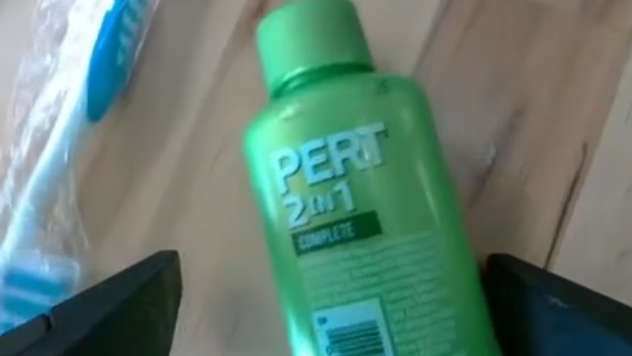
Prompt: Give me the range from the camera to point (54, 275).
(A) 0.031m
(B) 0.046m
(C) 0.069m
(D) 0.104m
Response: (D)

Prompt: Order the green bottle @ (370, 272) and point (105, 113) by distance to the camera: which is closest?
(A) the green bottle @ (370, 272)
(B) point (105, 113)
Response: (A)

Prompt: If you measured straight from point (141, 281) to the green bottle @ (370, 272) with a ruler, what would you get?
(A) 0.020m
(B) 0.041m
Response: (B)

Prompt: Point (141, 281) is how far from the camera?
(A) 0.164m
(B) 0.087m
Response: (B)

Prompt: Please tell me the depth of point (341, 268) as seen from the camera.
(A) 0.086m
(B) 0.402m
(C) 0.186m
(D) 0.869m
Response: (A)

